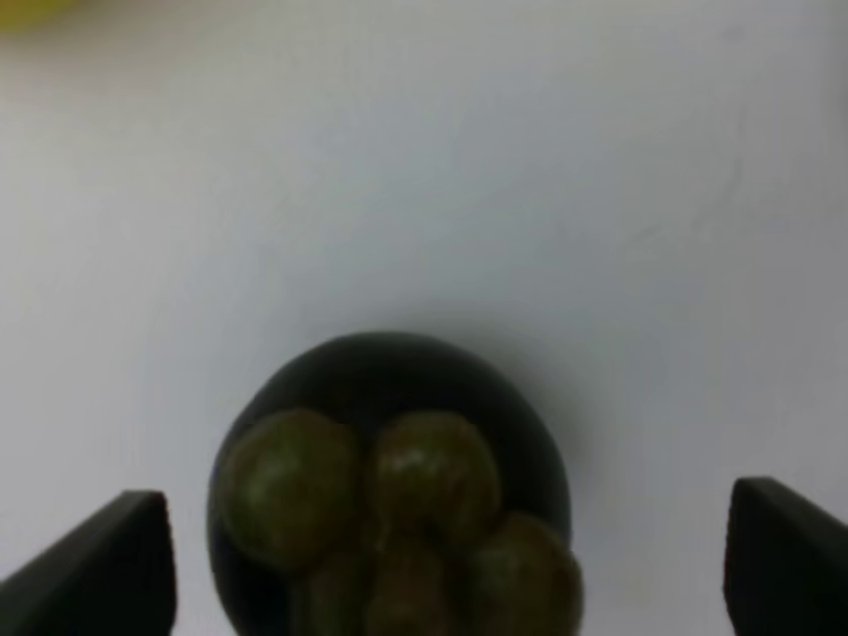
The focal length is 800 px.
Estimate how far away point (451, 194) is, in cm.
16.4
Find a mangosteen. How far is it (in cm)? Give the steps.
Pixel: (391, 492)
Endpoints: (375, 457), (499, 491)
Apparent size = √((499 - 375)² + (491 - 457)²) = 129 px
True size ≈ 2.0 cm
Distance from the camera = focal length × true size / apparent size = 800 × 2.0 / 129 = 12.4 cm
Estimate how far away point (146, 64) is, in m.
0.16
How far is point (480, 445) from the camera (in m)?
0.12
